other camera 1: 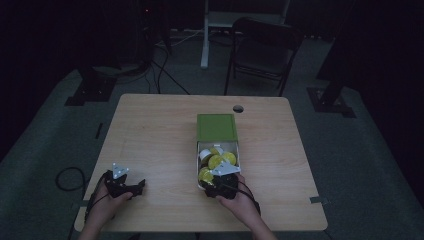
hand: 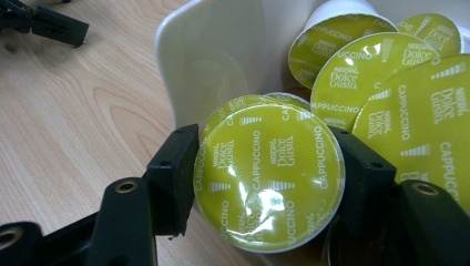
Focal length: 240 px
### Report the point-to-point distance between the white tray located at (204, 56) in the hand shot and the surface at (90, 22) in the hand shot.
The Euclidean distance from the white tray located at (204, 56) in the hand shot to the surface at (90, 22) in the hand shot measures 23.5 centimetres.

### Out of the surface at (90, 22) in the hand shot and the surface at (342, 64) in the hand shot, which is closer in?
Measured from the camera, the closer of the surface at (90, 22) in the hand shot and the surface at (342, 64) in the hand shot is the surface at (342, 64) in the hand shot.

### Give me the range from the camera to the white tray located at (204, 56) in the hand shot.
The camera is separated from the white tray located at (204, 56) in the hand shot by 9.4 centimetres.

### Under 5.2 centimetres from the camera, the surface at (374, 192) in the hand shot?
No

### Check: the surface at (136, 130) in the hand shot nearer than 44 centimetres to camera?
Yes

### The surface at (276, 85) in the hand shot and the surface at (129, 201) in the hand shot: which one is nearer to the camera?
In the depth comparison of the surface at (276, 85) in the hand shot and the surface at (129, 201) in the hand shot, the closer one is the surface at (129, 201) in the hand shot.

